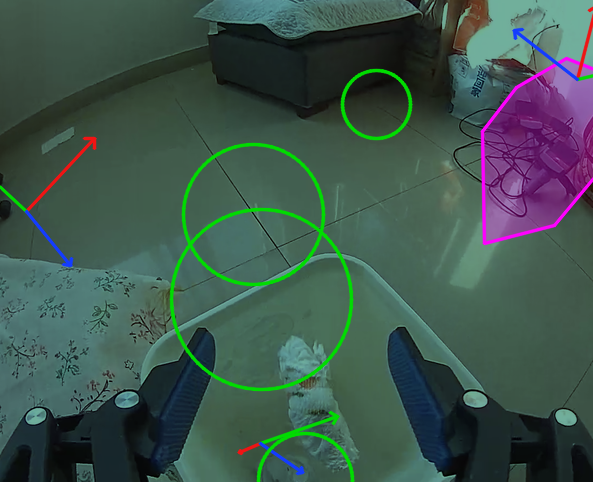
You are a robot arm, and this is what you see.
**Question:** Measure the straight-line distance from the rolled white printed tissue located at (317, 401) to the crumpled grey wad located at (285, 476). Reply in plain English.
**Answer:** Measured point to point, the rolled white printed tissue located at (317, 401) and the crumpled grey wad located at (285, 476) are 23.9 cm apart.

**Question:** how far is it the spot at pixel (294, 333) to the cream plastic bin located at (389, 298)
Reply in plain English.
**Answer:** Measured in 3D, the distance from the spot at pixel (294, 333) to the cream plastic bin located at (389, 298) is 12.8 cm.

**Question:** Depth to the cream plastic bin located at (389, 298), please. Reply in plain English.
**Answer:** Relative to the camera, the cream plastic bin located at (389, 298) sits at a depth of 27.4 cm.

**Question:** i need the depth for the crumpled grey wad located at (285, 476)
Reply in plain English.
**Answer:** The crumpled grey wad located at (285, 476) lies at roughly 33.2 cm from the camera.

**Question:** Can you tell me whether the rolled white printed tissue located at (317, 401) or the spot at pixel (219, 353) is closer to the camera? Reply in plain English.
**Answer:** Between the rolled white printed tissue located at (317, 401) and the spot at pixel (219, 353), the one that comes first in depth is the rolled white printed tissue located at (317, 401).

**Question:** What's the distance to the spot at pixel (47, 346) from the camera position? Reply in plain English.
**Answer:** In this image, the depth of the spot at pixel (47, 346) is roughly 23.8 cm.

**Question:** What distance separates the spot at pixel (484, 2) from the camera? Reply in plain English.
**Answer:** The spot at pixel (484, 2) lies at roughly 77.2 cm from the camera.

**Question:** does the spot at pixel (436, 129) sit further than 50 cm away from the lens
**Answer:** Yes.

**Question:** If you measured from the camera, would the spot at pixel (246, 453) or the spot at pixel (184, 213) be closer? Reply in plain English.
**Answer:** The nearer to the camera, of the spot at pixel (246, 453) and the spot at pixel (184, 213), is the spot at pixel (246, 453).

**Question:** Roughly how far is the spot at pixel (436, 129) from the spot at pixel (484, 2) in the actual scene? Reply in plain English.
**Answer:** The 3D distance between the spot at pixel (436, 129) and the spot at pixel (484, 2) comes to 52.5 cm.

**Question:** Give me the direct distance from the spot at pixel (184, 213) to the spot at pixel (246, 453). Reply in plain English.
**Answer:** A straight line from the spot at pixel (184, 213) to the spot at pixel (246, 453) would be 54.5 cm long.

